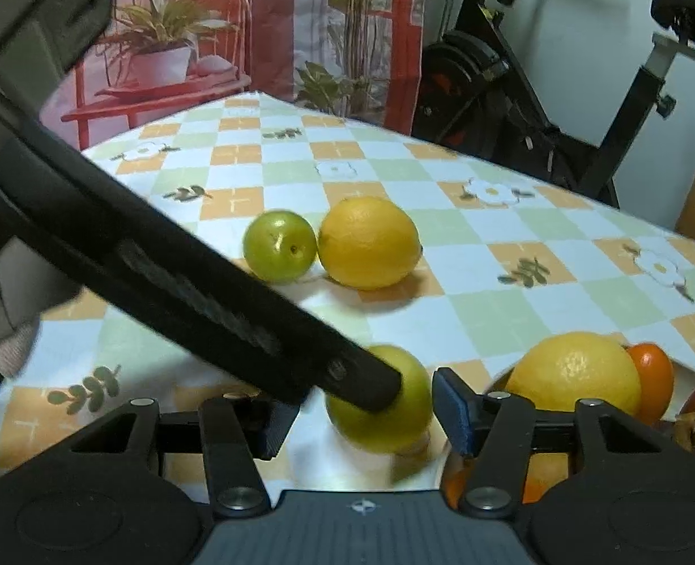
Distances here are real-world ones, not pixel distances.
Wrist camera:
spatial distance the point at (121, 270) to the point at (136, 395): 146 millimetres
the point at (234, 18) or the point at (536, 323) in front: the point at (536, 323)
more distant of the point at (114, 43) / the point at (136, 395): the point at (114, 43)
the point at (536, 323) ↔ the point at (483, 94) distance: 1003 millimetres
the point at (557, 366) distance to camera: 157 millimetres
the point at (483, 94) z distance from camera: 1050 millimetres
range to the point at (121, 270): 79 millimetres
